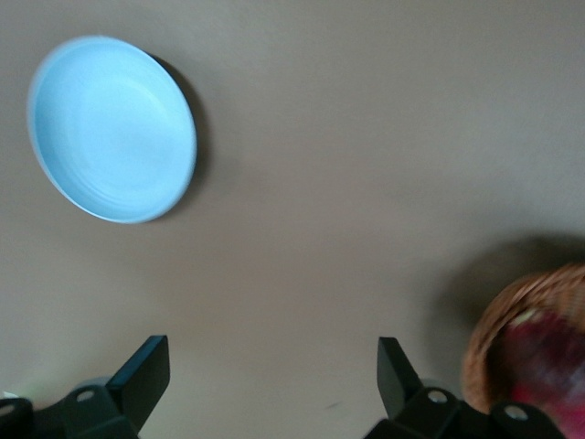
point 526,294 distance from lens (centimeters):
32.0
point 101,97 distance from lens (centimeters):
39.8
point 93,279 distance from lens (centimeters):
48.3
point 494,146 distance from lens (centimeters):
35.4
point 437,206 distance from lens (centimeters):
38.0
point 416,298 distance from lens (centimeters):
41.5
